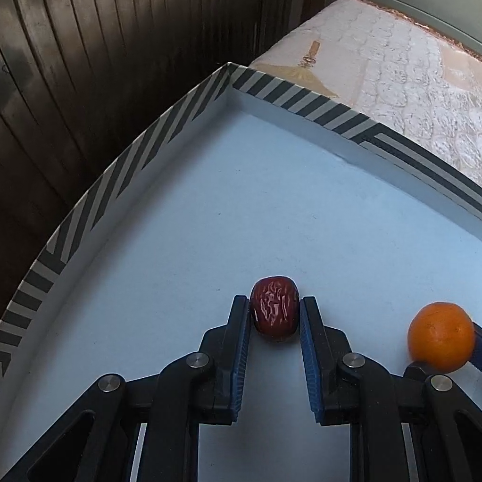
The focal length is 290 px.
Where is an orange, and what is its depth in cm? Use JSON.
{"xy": [442, 336], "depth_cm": 10.0}
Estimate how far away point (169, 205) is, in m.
0.148
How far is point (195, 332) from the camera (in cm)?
12.4
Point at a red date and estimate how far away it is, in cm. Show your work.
Location: (275, 315)
Opposite edges: (274, 276), (274, 341)
Apparent size = 341 − 276 = 65 px
Actual size ≈ 2.7 cm
Depth = focal length × actual size ÷ apparent size = 290 × 2.7 ÷ 65 = 12.0 cm
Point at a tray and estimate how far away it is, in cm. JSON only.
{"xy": [163, 156], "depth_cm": 14.9}
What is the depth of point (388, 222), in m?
0.158
